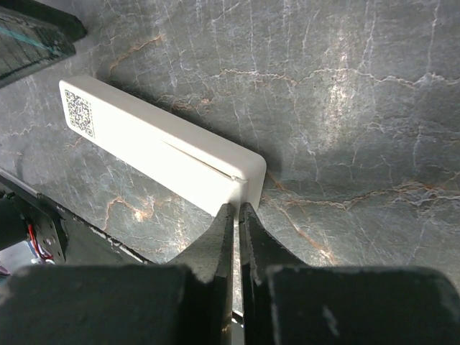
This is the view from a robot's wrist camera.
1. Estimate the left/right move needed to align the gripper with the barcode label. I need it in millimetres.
100mm left
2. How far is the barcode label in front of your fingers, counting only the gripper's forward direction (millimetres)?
73mm
